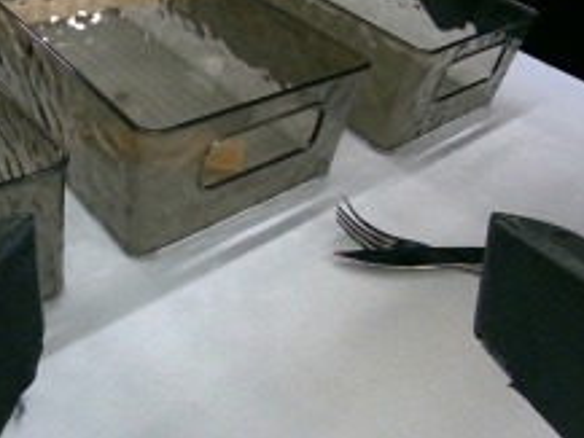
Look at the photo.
> Tell me if the fork near (378,240) is farther away than the spot at (326,331). Return a boolean.
true
> Could you estimate how far the spot at (135,73) is from the camera?
40.8 centimetres
> The spot at (415,213) vs the spot at (383,283): is the first one farther from the camera? Return a boolean.
true
> Check whether the distance from the camera to the spot at (574,197) is below 90 centimetres. Return a boolean.
true
